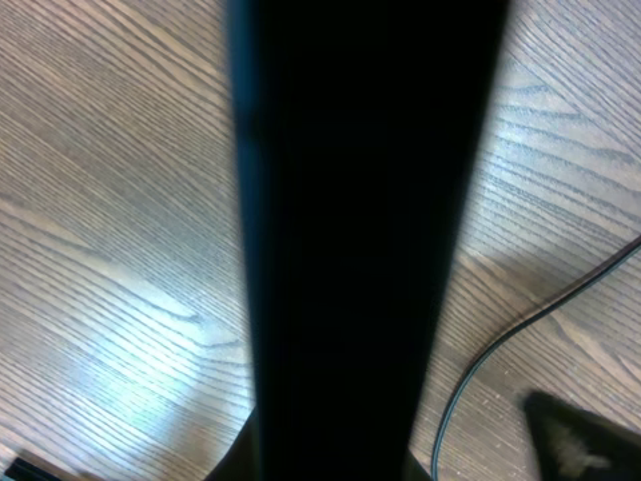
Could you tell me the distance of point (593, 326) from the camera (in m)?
0.352

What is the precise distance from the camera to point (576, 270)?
0.340m

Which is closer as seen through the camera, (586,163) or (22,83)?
(22,83)

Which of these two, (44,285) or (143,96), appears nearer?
(143,96)

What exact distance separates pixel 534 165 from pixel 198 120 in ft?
0.800

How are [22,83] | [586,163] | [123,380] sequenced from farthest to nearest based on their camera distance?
[123,380] > [586,163] > [22,83]

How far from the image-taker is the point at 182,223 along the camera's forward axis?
32.1 cm

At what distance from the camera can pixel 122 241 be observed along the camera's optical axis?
12.68 inches

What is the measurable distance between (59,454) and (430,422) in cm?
32.2

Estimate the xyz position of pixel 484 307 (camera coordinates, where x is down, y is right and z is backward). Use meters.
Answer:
(0.053, 0.128, -0.345)

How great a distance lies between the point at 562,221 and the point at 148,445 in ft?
1.254

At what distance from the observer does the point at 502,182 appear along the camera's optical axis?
12.67 inches

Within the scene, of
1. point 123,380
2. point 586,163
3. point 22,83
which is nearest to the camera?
point 22,83

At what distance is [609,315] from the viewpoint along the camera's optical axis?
35.0 cm

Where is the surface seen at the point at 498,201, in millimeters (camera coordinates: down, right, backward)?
(-29, 131, -325)

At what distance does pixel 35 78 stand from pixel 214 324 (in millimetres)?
218

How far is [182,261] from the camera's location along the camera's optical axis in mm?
327

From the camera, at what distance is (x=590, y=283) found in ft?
1.124

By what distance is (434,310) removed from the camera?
0.339 m

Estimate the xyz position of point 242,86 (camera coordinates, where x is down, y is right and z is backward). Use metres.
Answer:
(-0.104, -0.053, -0.292)

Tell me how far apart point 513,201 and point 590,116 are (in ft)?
0.254

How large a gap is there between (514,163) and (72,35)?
1.057 ft

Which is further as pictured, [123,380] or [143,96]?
[123,380]
